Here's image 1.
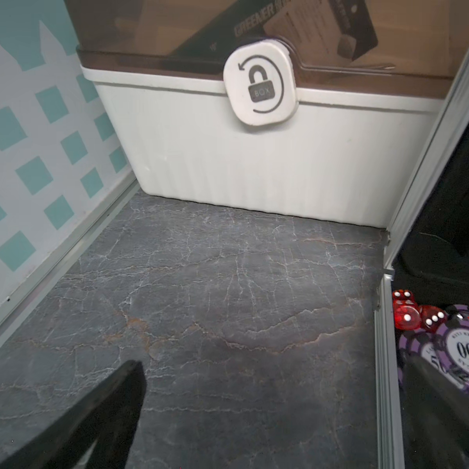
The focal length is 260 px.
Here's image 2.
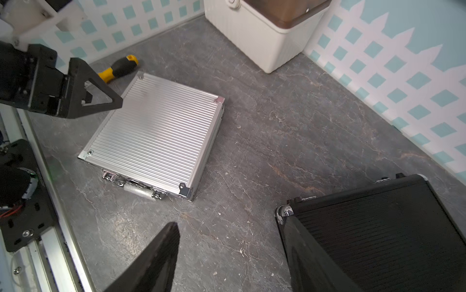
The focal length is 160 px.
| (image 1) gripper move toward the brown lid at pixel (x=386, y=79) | Right by 7.5 centimeters, up by 9.1 centimeters, forward by 13.3 centimeters. |
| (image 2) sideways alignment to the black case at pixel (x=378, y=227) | Right by 24.6 centimeters. |
